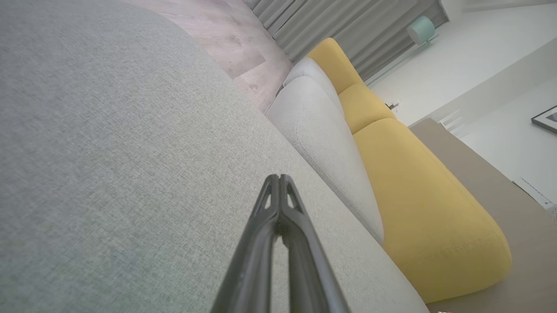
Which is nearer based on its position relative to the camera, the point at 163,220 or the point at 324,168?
the point at 163,220

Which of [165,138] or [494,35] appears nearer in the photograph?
[165,138]

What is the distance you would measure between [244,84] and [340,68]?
5.245 ft

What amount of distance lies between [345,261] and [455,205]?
27.48 inches

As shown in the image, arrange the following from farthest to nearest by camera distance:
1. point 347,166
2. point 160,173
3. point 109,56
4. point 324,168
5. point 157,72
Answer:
point 347,166 > point 324,168 > point 157,72 > point 109,56 > point 160,173

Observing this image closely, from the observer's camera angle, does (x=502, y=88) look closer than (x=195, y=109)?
No

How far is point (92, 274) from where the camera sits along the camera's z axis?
10.5 centimetres

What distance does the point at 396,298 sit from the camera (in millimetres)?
378

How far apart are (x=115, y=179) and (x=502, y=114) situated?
2277 millimetres

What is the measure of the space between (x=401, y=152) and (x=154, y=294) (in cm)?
125.7

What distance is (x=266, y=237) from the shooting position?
0.229 ft

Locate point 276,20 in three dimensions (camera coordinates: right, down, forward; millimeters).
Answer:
(-11, -2118, 3045)

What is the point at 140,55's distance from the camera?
0.718ft

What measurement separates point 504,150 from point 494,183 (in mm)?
556

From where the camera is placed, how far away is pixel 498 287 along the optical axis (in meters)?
0.719

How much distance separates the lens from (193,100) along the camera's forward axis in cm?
24.1

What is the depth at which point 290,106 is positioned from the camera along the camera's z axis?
0.852 metres

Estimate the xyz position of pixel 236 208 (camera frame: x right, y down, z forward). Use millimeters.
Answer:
(-39, 40, 198)

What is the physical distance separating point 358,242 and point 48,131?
1.368ft

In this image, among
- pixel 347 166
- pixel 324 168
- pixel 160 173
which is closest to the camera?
pixel 160 173

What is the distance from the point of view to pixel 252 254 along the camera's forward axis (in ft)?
0.206

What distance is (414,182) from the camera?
3.040ft

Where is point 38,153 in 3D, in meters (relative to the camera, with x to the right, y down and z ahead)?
(-0.134, -0.007, 0.112)
